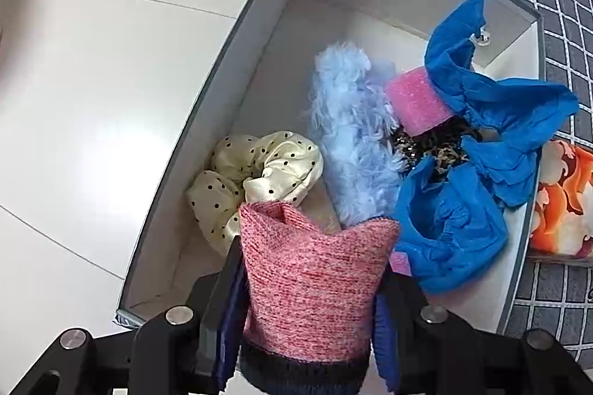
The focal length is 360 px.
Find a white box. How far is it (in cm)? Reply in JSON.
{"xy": [220, 84], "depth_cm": 20.0}
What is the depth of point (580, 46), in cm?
33.5
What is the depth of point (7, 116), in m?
0.821
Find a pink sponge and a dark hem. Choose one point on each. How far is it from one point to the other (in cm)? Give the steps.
Pink sponge: pixel (418, 101), depth ≈ 23.4 cm
Dark hem: pixel (306, 376), depth ≈ 7.8 cm
Gap across the image ≈ 11.8 cm
Depth gap = 23.4 - 7.8 = 15.6 cm
Distance = sqrt(gap across the image^2 + depth gap^2) = sqrt(11.8^2 + 15.6^2) = 19.6 cm
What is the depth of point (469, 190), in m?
0.195
